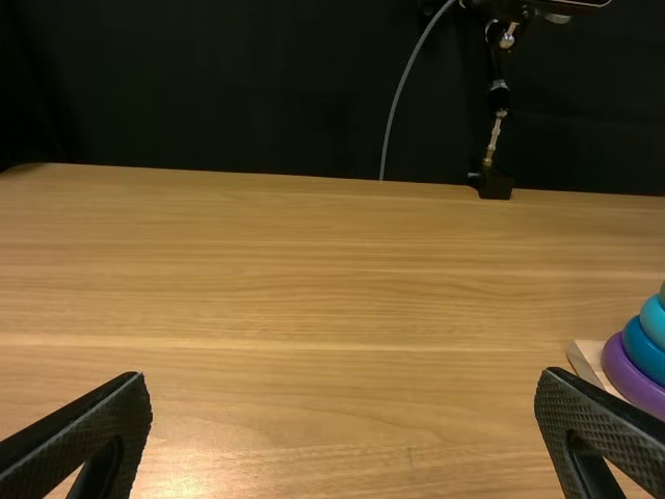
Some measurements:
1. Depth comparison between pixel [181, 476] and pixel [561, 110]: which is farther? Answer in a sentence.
Pixel [561, 110] is further away.
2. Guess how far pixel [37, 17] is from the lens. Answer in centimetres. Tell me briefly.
Roughly 59.3 cm from the viewpoint.
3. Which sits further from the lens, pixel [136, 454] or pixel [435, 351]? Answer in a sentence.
Pixel [435, 351], it's more distant.
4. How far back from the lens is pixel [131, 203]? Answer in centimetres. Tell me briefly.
Close to 48.8 cm.
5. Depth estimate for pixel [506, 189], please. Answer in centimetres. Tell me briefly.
Somewhere near 58.3 cm.
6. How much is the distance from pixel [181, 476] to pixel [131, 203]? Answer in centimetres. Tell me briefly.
Roughly 36.4 cm in a straight line.
